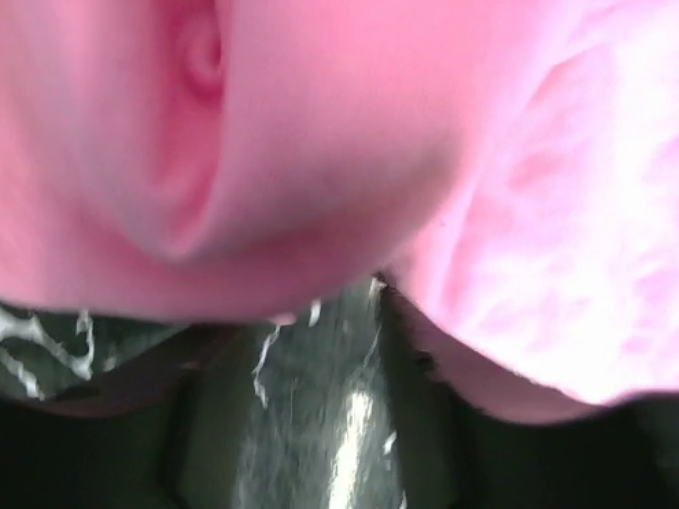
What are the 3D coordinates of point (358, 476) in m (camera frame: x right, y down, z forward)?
(0.007, 0.082, 0.199)

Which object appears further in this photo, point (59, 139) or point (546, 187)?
point (546, 187)

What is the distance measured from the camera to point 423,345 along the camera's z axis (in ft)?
0.34

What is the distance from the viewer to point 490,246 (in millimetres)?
176

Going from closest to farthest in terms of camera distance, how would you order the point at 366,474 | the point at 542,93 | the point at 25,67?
the point at 25,67
the point at 542,93
the point at 366,474

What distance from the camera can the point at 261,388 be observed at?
166 mm

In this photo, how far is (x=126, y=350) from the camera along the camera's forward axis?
0.474 feet

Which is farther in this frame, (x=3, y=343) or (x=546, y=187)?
(x=546, y=187)

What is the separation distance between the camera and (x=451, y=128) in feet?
0.49

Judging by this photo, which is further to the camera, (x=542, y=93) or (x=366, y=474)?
(x=366, y=474)

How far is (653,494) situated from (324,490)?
0.17m

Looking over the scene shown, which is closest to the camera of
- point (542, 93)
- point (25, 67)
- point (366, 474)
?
point (25, 67)

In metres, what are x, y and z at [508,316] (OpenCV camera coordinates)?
(0.058, 0.021, 0.186)

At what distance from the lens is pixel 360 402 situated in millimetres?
184

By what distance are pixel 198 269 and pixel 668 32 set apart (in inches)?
6.49

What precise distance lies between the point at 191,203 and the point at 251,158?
1.9 cm

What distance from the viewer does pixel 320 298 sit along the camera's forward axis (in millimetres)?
159

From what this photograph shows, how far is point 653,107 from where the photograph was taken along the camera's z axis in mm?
180

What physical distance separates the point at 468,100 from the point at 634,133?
7.1cm

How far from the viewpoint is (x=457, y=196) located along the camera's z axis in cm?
16.4

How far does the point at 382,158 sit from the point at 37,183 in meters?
0.09

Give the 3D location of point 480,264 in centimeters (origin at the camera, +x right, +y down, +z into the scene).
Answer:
(4.6, 0.3, 17.7)

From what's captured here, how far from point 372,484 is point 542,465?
0.17 m
